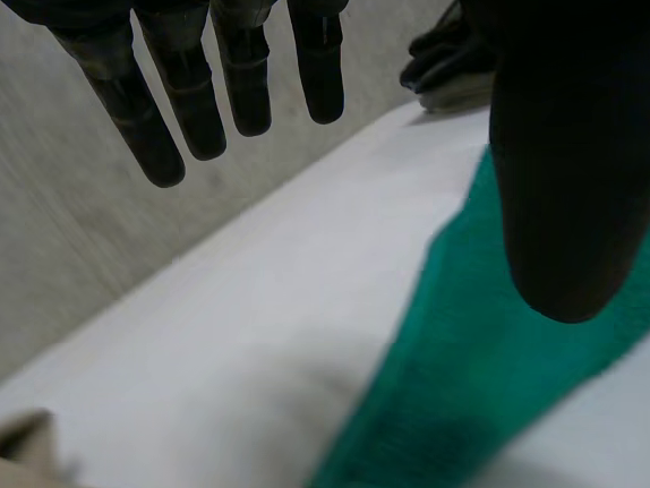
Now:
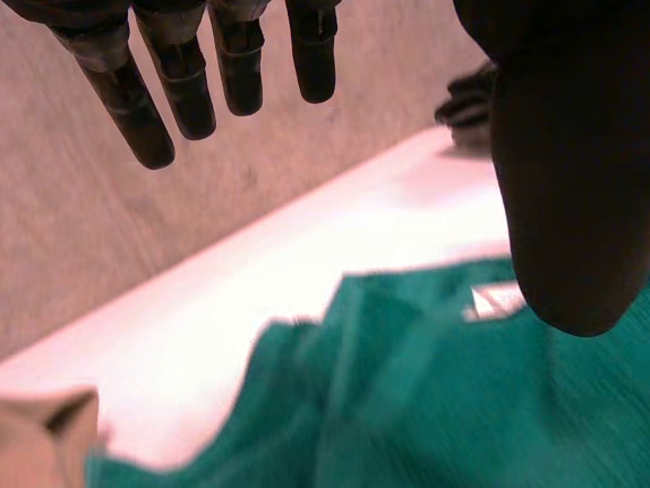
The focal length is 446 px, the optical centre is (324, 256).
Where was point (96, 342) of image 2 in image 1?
[60, 373]
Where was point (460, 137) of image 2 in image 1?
[430, 100]
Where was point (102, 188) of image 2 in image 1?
[49, 204]
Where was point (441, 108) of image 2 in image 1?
[405, 71]
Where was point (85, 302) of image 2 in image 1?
[45, 336]
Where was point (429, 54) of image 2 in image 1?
[381, 35]
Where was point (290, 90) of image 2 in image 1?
hidden
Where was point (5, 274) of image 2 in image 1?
out of view
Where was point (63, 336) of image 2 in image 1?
[23, 377]
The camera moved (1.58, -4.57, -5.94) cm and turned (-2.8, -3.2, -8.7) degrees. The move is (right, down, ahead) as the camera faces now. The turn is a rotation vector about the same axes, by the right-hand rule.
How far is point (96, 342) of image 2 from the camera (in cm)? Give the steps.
Same point in image 1: (60, 373)
Lens distortion: small
Without the rotation = (60, 373) rotated by (2.8, 3.2, 8.7) degrees = (82, 309)
Shift in y = 309 - 342 = -33 px
Pixels from centre = 309 - 256 = 53 px
Depth = (focal length * move down - pixels from centre * move ahead) / shift = (446 * (-4.57) - 53 * (-5.94)) / (-33) = (-2038.22 - (-314.82)) / (-33) = -1723.4 / (-33) = 52.2 cm
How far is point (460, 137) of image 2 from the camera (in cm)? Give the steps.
Same point in image 1: (430, 100)
Lens distortion: small
Without the rotation = (430, 100) rotated by (2.8, 3.2, 8.7) degrees = (484, 93)
Shift in y = 93 - 137 = -44 px
Pixels from centre = 93 - 256 = -163 px
Depth = (focal length * move down - pixels from centre * move ahead) / shift = (446 * (-4.57) - (-163) * (-5.94)) / (-44) = (-2038.22 - 968.22) / (-44) = -3006.44 / (-44) = 68.3 cm
